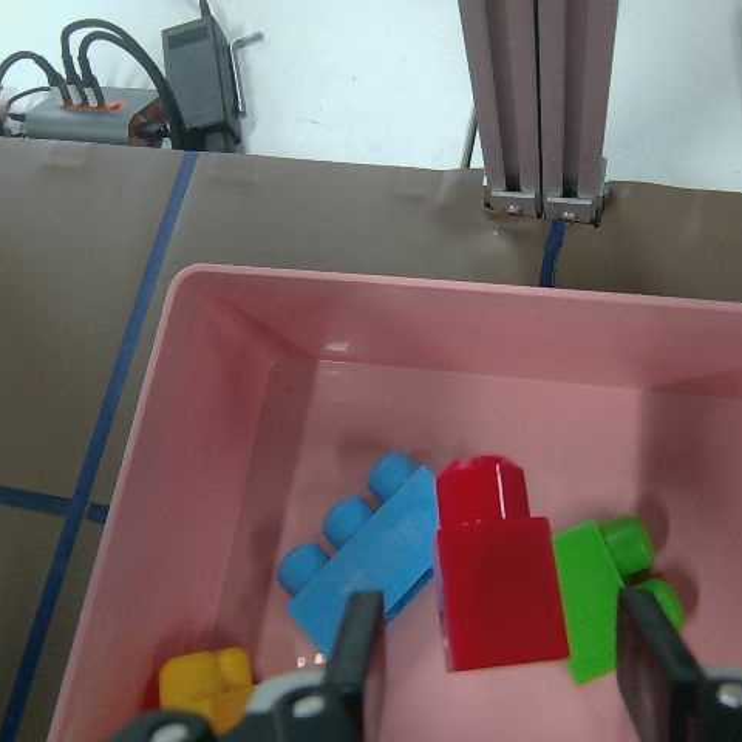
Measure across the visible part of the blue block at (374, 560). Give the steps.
Physical span ≈ 5.8 cm
Edges: (328, 514), (412, 598)
Span in pixels = sqrt((412 - 328)^2 + (598 - 514)^2) = 119 px
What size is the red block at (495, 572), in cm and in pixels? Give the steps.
Physical span ≈ 5.4 cm
Edges: (480, 456), (508, 663)
Span in pixels = sqrt((508 - 480)^2 + (663 - 456)^2) = 209 px
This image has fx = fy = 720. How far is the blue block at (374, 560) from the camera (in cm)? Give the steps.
Depth = focal length * physical span / span in pixels = 720 * 5.8 / 119 = 35.1 cm
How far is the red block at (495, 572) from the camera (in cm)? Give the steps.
Depth = focal length * physical span / span in pixels = 720 * 5.4 / 209 = 18.6 cm
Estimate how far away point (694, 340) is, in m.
0.32
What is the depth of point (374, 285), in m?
0.31
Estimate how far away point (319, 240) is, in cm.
44.3
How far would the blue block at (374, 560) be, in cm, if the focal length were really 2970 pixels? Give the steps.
Depth = focal length * physical span / span in pixels = 2970 * 5.8 / 119 = 144.8 cm
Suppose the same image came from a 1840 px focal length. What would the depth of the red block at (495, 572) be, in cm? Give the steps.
Depth = focal length * physical span / span in pixels = 1840 * 5.4 / 209 = 47.5 cm
